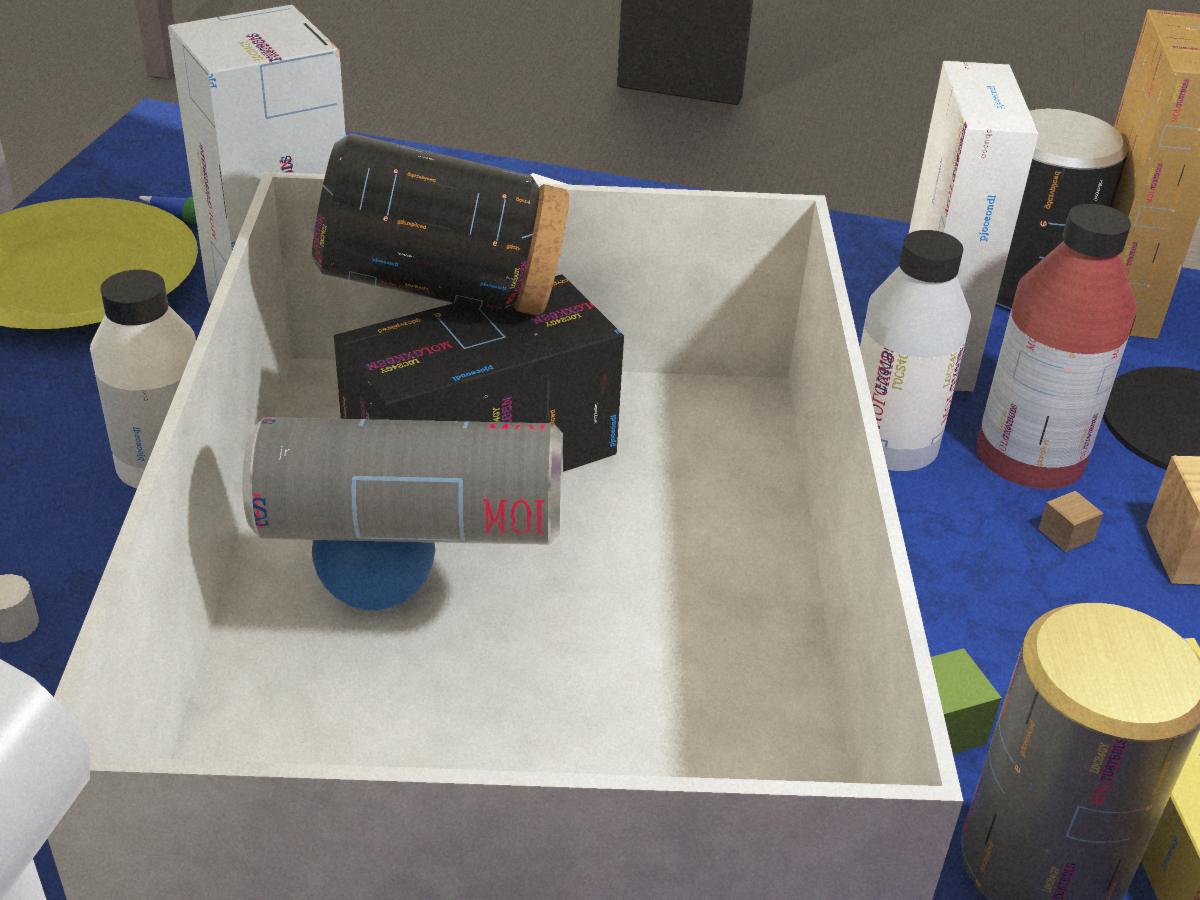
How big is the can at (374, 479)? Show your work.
Actual size ≈ 13.3 cm
Edges: (243, 477), (562, 484)
Size in the image = sqrt((562 - 243)^2 + (484 - 477)^2) = 319 px
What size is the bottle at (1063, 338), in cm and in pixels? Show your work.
Actual size ≈ 15.5 cm
Edges: (1018, 484), (1105, 206)
Size in the image = sqrt((1105 - 1018)^2 + (484 - 206)^2) = 291 px
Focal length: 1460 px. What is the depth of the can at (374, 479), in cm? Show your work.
Distance from the camera = focal length * actual size / size in the image = 1460 * 13.3 / 319 = 60.9 cm
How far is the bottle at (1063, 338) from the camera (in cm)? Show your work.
Distance from the camera = focal length * actual size / size in the image = 1460 * 15.5 / 291 = 77.8 cm
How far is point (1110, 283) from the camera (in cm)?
71.8
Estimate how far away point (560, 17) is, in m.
2.944
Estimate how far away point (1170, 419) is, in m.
0.832
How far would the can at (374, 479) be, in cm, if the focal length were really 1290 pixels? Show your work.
Distance from the camera = focal length * actual size / size in the image = 1290 * 13.3 / 319 = 53.8 cm
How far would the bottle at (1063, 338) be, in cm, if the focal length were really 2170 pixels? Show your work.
Distance from the camera = focal length * actual size / size in the image = 2170 * 15.5 / 291 = 115.6 cm
